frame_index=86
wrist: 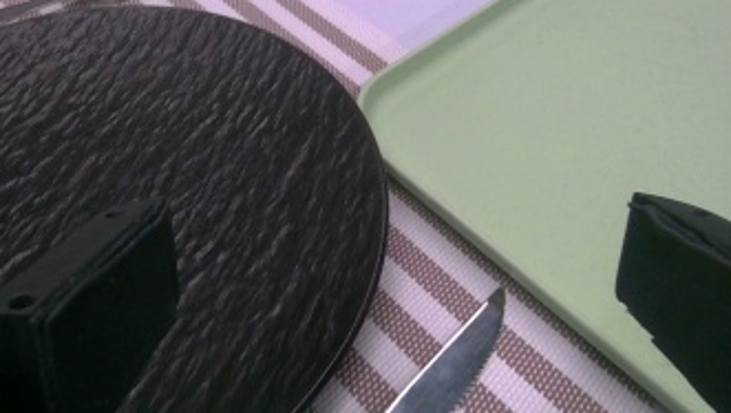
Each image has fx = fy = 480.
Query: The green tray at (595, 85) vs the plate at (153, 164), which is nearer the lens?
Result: The plate.
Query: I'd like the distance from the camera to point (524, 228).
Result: Depth: 19.4 centimeters.
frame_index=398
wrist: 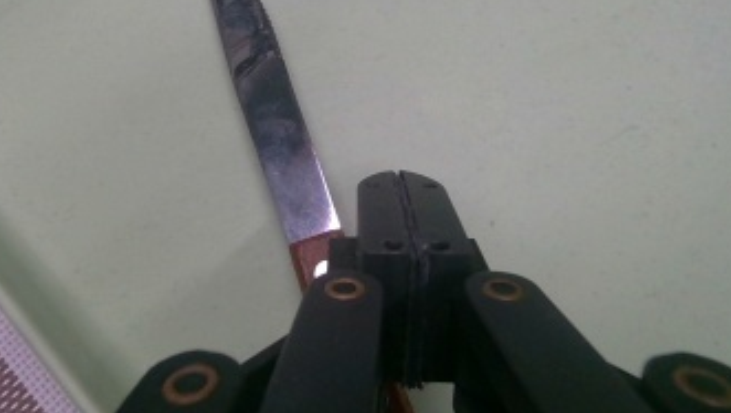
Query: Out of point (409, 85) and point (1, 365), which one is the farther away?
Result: Point (409, 85) sits farther back.
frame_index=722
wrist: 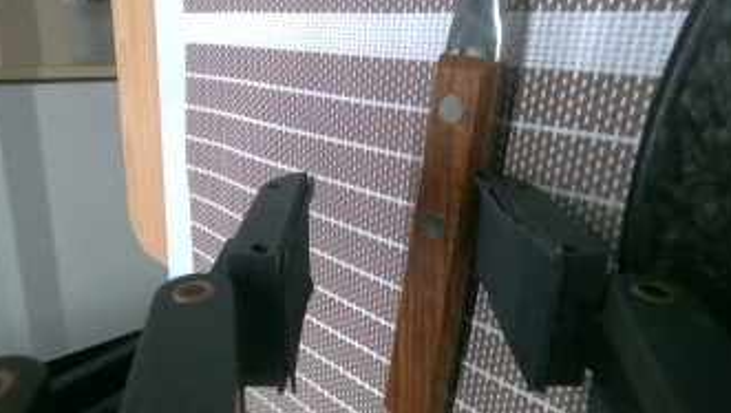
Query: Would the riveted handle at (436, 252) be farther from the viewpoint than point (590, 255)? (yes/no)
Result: Yes.
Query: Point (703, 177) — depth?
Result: Maybe 6.5 centimeters.
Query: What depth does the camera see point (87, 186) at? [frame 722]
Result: 111.0 centimeters from the camera.
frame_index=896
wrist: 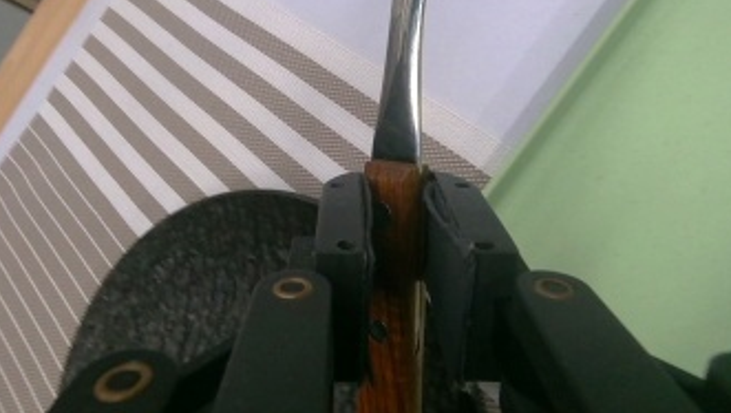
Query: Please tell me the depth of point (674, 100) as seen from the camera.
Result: Somewhere near 17.3 centimeters.
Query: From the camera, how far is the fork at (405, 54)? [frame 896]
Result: 10.2 centimeters.
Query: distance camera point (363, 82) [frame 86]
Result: Its depth is about 23.4 centimeters.
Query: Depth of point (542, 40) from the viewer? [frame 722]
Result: Roughly 9.8 centimeters from the viewpoint.
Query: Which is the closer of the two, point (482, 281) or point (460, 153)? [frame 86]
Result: Point (482, 281), I think.
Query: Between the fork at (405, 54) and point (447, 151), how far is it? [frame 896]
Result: Looks like 10.7 centimeters.
